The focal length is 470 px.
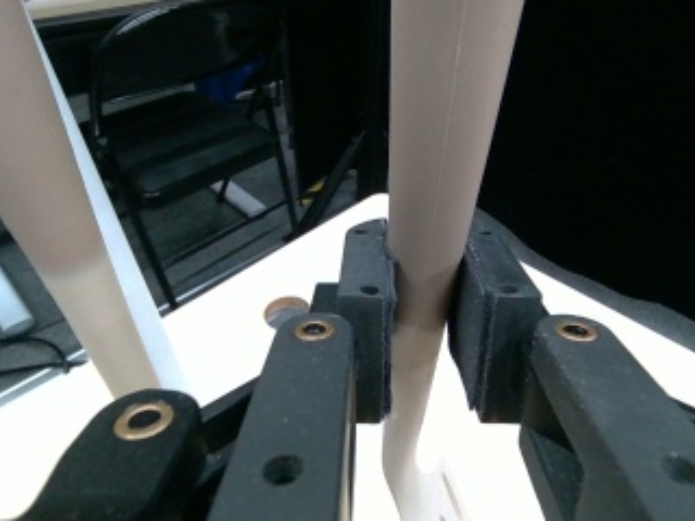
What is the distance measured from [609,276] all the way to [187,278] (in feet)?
4.11

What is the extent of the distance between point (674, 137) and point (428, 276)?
118.8 centimetres

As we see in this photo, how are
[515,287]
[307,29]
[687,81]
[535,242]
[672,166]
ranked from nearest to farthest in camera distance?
[515,287], [687,81], [672,166], [307,29], [535,242]

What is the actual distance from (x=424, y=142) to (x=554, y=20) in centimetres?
126.1

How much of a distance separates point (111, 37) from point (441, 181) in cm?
92.7

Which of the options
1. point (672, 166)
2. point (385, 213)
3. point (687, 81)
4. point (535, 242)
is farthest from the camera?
point (535, 242)

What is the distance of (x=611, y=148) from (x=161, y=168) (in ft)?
3.59

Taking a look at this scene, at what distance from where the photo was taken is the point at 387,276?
0.09 metres

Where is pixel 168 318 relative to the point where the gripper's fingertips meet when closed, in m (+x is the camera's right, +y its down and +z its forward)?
(-0.201, 0.057, 0.388)

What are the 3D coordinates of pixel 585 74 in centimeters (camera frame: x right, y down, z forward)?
(57.6, -45.0, 109.3)

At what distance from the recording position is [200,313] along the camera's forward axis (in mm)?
503

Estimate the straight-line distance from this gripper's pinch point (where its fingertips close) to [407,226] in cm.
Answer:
2.6

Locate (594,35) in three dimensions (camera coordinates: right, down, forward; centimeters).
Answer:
(56.8, -51.8, 103.6)

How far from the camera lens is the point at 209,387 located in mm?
435

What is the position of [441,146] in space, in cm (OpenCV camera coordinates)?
(1.5, -1.8, 7.4)

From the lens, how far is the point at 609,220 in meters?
1.23

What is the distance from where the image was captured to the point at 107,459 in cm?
5.5

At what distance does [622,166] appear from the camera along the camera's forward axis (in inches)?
44.42

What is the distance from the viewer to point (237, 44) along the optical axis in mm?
1086

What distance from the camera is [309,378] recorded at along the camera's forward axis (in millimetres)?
64

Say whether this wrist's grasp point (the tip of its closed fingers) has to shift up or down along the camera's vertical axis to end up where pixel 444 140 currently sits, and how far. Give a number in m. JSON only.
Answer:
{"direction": "up", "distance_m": 0.021}

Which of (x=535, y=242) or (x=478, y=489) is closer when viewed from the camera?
(x=478, y=489)

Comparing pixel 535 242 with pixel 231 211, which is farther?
pixel 231 211

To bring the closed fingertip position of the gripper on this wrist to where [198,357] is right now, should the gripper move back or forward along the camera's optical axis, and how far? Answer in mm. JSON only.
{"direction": "forward", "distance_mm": 350}

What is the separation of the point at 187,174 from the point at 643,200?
112.0 centimetres

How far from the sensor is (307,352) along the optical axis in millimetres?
70
